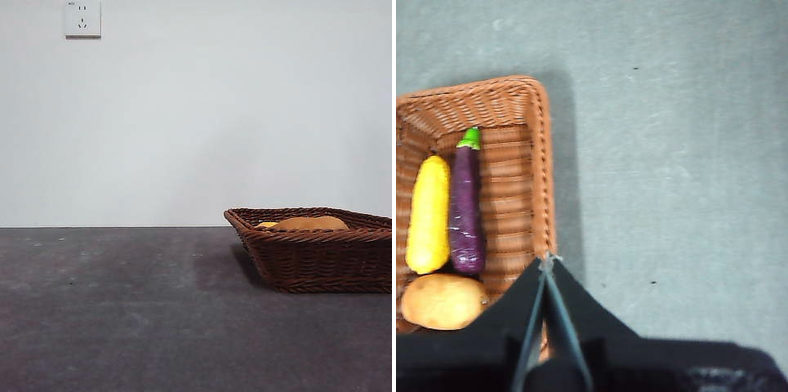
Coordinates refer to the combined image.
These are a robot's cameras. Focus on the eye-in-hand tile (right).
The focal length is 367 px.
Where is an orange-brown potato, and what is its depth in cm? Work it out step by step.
Position in the image: (444, 300)
Edge pixels: (401, 301), (488, 301)
Size in pixels = 488 − 401 = 87 px
Actual size ≈ 9.1 cm
Distance from the camera = focal length × actual size / size in pixels = 367 × 9.1 / 87 = 38.4 cm
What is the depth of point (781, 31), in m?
0.402
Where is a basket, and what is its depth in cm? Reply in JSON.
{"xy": [535, 162], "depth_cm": 40.5}
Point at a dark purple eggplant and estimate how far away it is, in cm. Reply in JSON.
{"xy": [465, 209], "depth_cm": 39.4}
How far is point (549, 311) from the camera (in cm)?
11.0
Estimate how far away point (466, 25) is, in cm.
48.0
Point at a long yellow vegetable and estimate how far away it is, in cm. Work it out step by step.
Position in the image: (429, 214)
Edge pixels: (427, 158), (427, 273)
Size in pixels = 273 − 158 = 115 px
Actual size ≈ 12.5 cm
Distance from the camera = focal length × actual size / size in pixels = 367 × 12.5 / 115 = 39.9 cm
